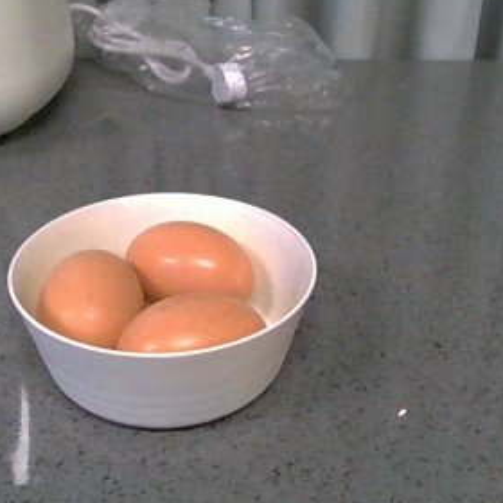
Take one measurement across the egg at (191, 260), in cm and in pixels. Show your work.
Physical size ≈ 5.2 cm
Endpoints: (128, 262), (252, 259)
Apparent size = √((252 − 128)² + (262 − 259)²) = 124 px
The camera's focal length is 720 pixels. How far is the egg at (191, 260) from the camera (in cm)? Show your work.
Distance from the camera = focal length × physical size / apparent size = 720 × 5.2 / 124 = 30.2 cm
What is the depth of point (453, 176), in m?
0.454
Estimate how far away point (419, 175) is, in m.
0.457
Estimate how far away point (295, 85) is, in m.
0.556
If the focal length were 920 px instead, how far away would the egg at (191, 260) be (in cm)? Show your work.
Distance from the camera = focal length × physical size / apparent size = 920 × 5.2 / 124 = 38.6 cm
